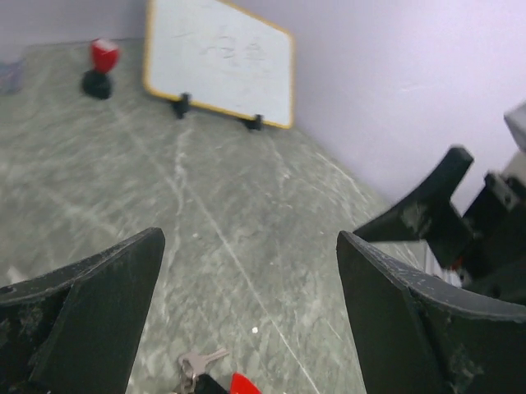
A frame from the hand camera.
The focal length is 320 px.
When the gripper slides sideways to push the red fob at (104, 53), which side of the gripper leads, left or right, from the camera's view? left
Scanning this photo from top to bottom, which do you reach first, the black-tagged key at (203, 379) or the red fob? the red fob
